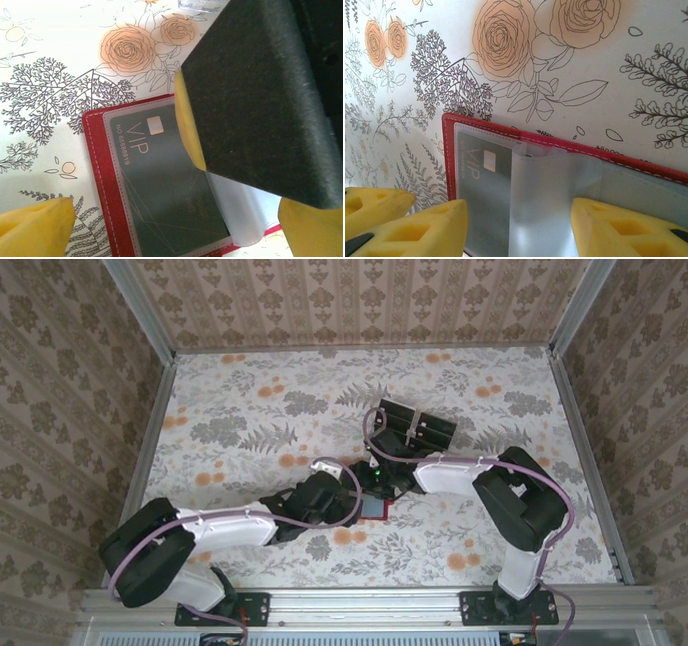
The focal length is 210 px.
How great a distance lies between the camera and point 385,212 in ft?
0.417

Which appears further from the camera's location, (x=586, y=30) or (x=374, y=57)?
(x=374, y=57)

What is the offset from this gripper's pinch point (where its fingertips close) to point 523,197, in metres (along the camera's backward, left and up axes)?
(-0.005, -0.001, 0.003)

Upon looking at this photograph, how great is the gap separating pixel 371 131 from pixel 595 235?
256 millimetres

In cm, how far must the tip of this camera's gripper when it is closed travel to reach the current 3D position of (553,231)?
2.3

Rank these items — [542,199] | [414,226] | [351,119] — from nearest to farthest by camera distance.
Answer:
1. [414,226]
2. [542,199]
3. [351,119]

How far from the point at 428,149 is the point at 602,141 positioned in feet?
0.444

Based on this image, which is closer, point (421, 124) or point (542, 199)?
point (542, 199)

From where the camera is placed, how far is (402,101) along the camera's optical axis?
176 millimetres

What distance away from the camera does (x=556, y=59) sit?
0.288 ft

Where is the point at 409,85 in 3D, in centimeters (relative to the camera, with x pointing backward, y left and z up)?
(-16.3, 8.5, 3.4)

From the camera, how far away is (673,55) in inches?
2.55

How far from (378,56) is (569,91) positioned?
182mm

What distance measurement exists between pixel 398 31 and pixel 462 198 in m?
0.133

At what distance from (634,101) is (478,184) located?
9.3 cm

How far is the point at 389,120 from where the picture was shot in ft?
0.653

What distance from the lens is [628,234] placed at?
0.236ft

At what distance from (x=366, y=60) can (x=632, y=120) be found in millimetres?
237

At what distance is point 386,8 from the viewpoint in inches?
6.29

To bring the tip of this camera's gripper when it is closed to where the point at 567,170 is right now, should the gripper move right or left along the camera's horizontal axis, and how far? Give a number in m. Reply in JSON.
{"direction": "right", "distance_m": 0.020}

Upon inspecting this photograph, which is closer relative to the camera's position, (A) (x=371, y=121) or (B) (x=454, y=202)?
(B) (x=454, y=202)

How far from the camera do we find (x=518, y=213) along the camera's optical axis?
10.3 cm

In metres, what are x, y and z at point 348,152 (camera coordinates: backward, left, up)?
(-0.311, 0.256, -0.036)

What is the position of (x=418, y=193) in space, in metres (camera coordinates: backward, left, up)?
(-0.195, 0.093, -0.061)

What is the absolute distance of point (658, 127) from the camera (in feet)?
0.234

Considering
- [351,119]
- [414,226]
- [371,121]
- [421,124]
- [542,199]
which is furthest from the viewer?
[351,119]

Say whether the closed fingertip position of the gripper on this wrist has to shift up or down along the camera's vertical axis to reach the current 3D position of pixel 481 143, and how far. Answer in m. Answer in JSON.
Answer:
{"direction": "up", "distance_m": 0.027}
